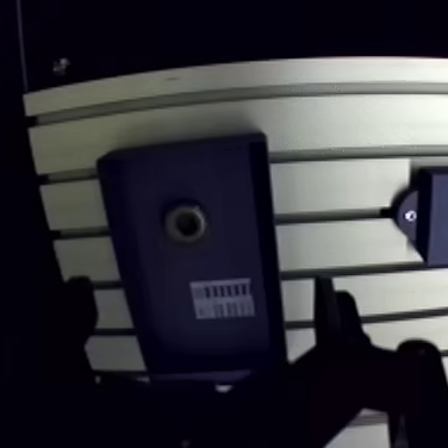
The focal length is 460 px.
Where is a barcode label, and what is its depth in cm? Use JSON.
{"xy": [223, 296], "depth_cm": 37.8}
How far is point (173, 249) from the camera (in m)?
0.36
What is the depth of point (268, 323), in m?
0.39
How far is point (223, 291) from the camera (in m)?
0.38
